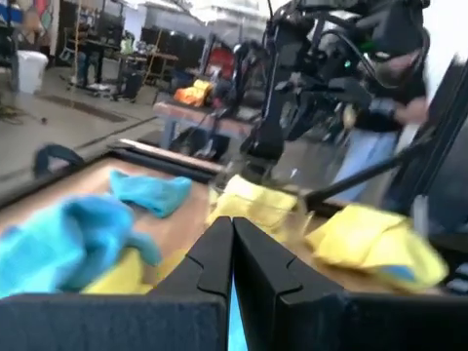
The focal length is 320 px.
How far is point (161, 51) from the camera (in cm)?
500.3
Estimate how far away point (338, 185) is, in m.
0.727
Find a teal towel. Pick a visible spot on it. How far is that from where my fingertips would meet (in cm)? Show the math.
Where the fingertips would meet: pixel (235, 233), depth ≈ 11.0 cm
Teal towel: pixel (159, 194), depth ≈ 60.7 cm
Ahead = object depth - fingertip depth = 60.7 - 11.0 = 49.7 cm
Right of the fingertips ≈ -9.9 cm
Down from the fingertips ≈ 1.2 cm
Straight-line distance = √(ahead² + right² + down²) = √(49.7² + (-9.9)² + 1.2²) = 50.7 cm
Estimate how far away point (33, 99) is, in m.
4.778
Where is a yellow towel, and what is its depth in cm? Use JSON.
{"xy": [367, 240], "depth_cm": 55.8}
